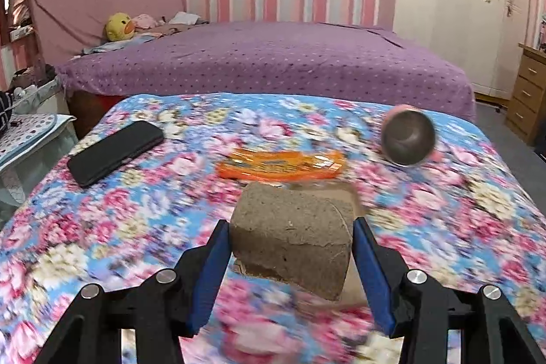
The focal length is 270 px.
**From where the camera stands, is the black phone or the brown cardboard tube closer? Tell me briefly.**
The brown cardboard tube is closer to the camera.

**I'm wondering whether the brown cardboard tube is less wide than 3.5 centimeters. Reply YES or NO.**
NO

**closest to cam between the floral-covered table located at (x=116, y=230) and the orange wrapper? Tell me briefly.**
The floral-covered table is closest.

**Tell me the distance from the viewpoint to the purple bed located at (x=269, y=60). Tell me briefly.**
Depth: 97.9 centimeters.

